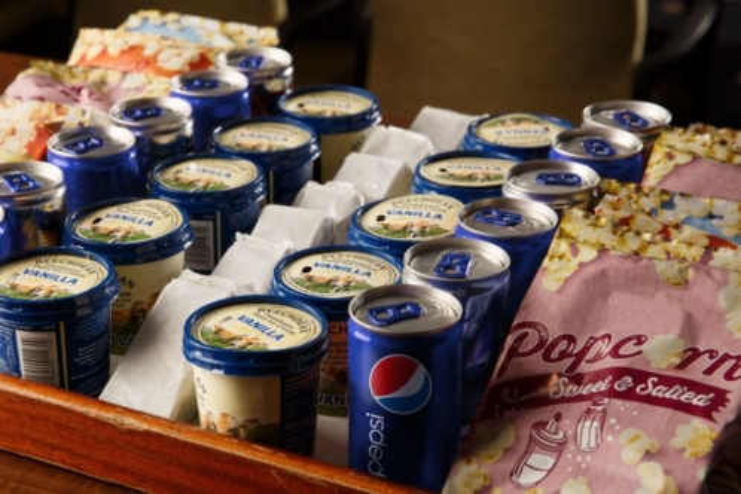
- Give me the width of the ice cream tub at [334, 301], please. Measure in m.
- 0.064 meters
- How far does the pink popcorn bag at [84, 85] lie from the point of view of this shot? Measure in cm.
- 111.7 centimeters
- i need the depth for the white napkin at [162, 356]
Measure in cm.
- 85.0 centimeters
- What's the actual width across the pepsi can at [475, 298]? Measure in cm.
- 5.0 centimeters
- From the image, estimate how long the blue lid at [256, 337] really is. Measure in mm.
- 68 millimeters
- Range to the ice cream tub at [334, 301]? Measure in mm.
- 836 millimeters
